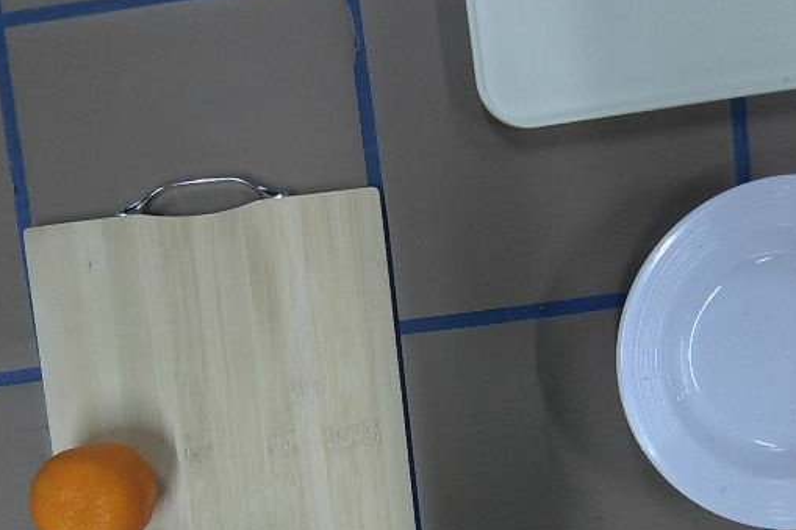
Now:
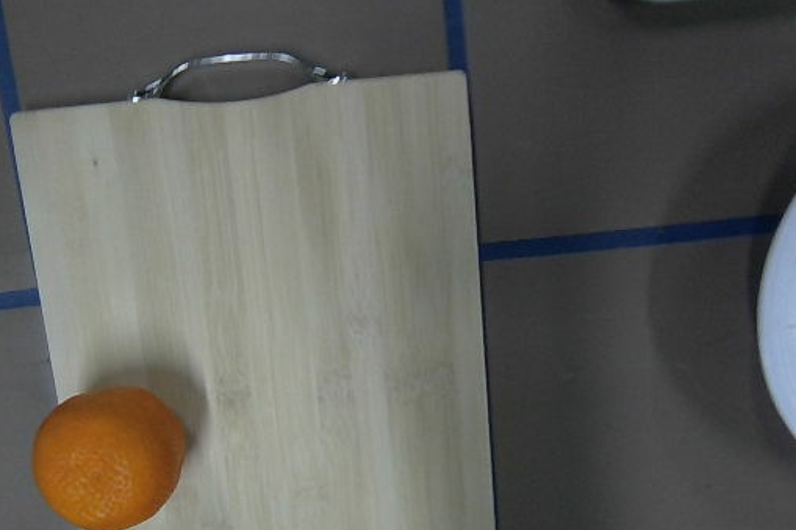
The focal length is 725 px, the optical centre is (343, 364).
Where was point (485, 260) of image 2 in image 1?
[402, 334]
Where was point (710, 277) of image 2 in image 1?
[584, 343]
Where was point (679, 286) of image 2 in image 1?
[559, 351]
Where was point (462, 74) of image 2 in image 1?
[375, 189]
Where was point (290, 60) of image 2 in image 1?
[242, 182]
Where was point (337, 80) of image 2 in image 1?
[279, 196]
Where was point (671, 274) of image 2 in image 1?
[552, 341]
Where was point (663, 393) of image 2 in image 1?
[555, 440]
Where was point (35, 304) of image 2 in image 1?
[37, 379]
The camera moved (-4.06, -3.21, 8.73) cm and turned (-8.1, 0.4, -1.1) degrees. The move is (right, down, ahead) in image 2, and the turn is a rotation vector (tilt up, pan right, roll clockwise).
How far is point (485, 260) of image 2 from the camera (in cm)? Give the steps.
Match in image 1: (402, 334)
Lens distortion: small
Without the rotation = (402, 334) rotated by (8.1, -0.4, 1.1) degrees = (399, 231)
Parallax in x = 399 - 485 = -86 px
Pixels from centre = 399 - 343 = 56 px
Depth = (focal length × move right - pixels from centre × move ahead) / parallax = (725 × (-4.06) - 56 × 8.73) / (-86) = (-2943.5 - 488.88) / (-86) = -3432.38 / (-86) = 39.9 cm
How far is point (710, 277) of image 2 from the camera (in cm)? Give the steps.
Match in image 1: (584, 343)
Lens distortion: small
Without the rotation = (584, 343) rotated by (8.1, -0.4, 1.1) degrees = (583, 244)
Parallax in x = 583 - 710 = -127 px
Pixels from centre = 583 - 343 = 240 px
Depth = (focal length × move right - pixels from centre × move ahead) / parallax = (725 × (-4.06) - 240 × 8.73) / (-127) = (-2943.5 - 2095.2) / (-127) = -5038.7 / (-127) = 39.7 cm
